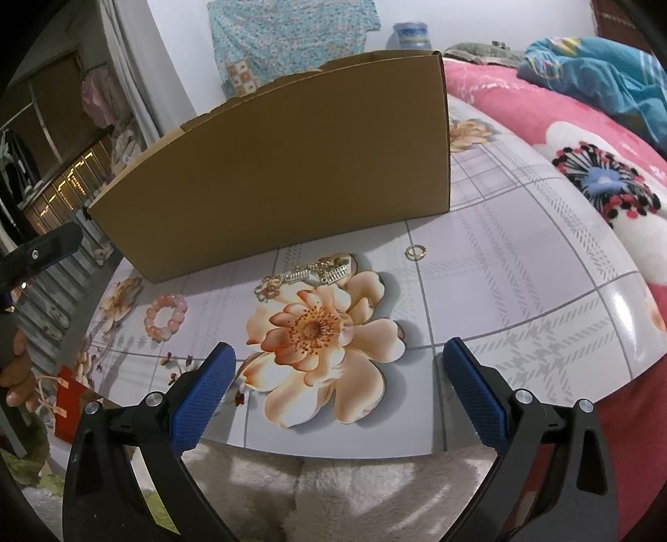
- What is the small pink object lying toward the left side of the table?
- It is a pink beaded bracelet.
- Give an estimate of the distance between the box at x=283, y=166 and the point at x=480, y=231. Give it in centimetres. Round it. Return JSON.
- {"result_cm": 13}
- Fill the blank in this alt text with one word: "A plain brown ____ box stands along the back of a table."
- Cardboard
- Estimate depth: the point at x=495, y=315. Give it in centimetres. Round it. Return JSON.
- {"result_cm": 11}
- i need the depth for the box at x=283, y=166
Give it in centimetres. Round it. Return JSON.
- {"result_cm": 14}
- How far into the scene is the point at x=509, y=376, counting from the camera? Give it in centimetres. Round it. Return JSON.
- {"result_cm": 9}
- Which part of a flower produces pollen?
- The anther
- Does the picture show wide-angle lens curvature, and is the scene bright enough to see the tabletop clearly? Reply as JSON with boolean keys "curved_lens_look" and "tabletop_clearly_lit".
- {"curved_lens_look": true, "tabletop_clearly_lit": true}
